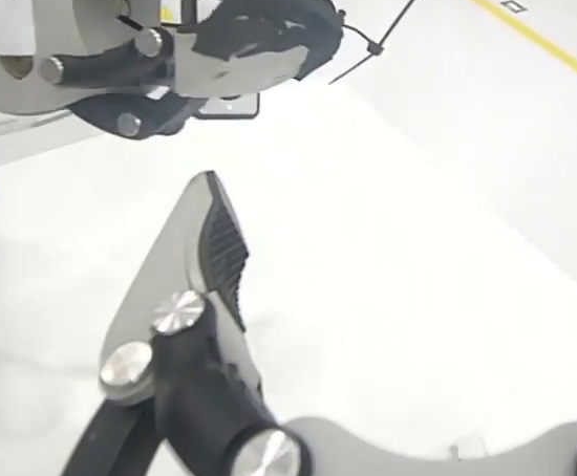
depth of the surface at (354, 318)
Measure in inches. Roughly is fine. In this image, the depth of the surface at (354, 318) is roughly 16 inches.
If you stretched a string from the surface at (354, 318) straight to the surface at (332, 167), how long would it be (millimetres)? Between the surface at (354, 318) and the surface at (332, 167), the distance is 171 millimetres.
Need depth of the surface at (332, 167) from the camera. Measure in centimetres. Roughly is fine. In camera coordinates, the surface at (332, 167) has a depth of 50 centimetres.
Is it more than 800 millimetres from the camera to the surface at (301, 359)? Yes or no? no
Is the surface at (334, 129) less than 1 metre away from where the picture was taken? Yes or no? yes
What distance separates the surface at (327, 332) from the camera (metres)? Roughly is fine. In camera coordinates, the surface at (327, 332) has a depth of 0.39 metres.
